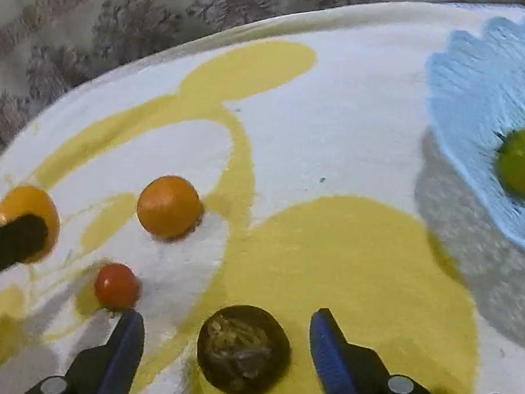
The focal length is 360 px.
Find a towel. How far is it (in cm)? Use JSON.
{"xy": [344, 91], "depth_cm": 25.0}
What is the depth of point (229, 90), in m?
0.32
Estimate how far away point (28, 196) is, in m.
0.16
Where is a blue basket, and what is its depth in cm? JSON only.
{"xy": [489, 79], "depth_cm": 15.5}
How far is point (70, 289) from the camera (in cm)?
22.8
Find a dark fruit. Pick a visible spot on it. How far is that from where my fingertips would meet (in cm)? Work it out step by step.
Where the fingertips would meet: pixel (227, 325), depth ~ 12.9 cm
Dark fruit: pixel (244, 359), depth ~ 13.2 cm
Forward = object depth - fingertip depth = 13.2 - 12.9 = 0.3 cm
Right of the fingertips ~ 0.7 cm
Down from the fingertips ~ 1.5 cm
Straight-line distance = sqrt(forward**2 + right**2 + down**2) = sqrt(0.3**2 + 0.7**2 + 1.5**2) = 1.7 cm
